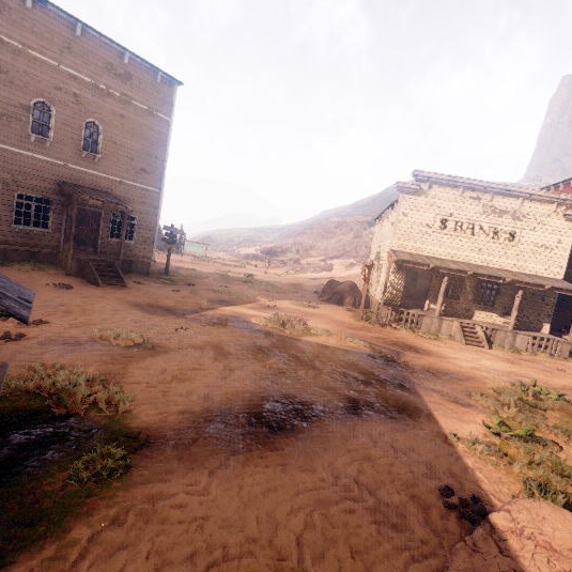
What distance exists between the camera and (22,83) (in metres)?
14.8

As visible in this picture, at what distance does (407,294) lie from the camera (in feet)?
91.0

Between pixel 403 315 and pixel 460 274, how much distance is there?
370 cm

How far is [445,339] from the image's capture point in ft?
56.3

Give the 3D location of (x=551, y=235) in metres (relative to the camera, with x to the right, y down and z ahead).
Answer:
(15.34, -2.88, 19.03)

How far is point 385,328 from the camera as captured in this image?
17.4 metres

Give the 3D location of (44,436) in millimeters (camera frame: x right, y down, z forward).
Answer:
(-3164, 1991, 4630)

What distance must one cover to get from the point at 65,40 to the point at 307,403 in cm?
1857

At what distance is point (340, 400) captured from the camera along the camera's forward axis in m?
7.32

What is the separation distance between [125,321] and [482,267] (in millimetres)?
18158

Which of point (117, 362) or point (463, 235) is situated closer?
point (117, 362)

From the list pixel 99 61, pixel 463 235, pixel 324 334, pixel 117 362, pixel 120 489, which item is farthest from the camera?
pixel 463 235

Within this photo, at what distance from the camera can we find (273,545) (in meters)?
3.41

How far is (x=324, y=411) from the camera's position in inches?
264

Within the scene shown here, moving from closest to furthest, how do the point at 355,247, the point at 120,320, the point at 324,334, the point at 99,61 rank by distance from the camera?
1. the point at 120,320
2. the point at 324,334
3. the point at 99,61
4. the point at 355,247

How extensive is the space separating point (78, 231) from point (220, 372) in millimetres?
20704

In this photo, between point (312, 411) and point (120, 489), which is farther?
point (312, 411)

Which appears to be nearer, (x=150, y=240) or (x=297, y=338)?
(x=297, y=338)

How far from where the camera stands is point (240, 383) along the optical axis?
7377mm

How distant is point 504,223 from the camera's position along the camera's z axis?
63.4ft

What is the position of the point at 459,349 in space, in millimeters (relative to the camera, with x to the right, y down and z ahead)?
(8003, 2921, 15281)

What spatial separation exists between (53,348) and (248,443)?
4.95 metres

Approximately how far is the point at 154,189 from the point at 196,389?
1625 cm
